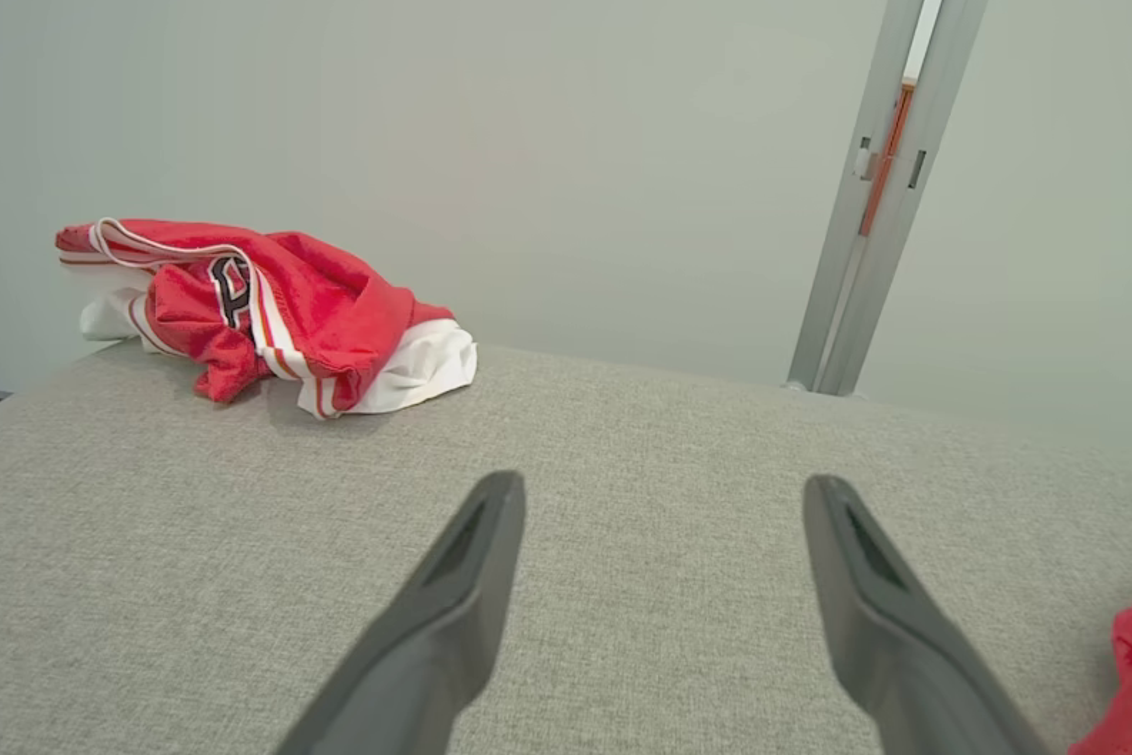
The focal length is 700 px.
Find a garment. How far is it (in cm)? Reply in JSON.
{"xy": [259, 304], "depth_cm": 34.1}
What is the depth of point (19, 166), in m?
0.699
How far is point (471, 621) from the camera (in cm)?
8.3
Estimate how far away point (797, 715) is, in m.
0.234
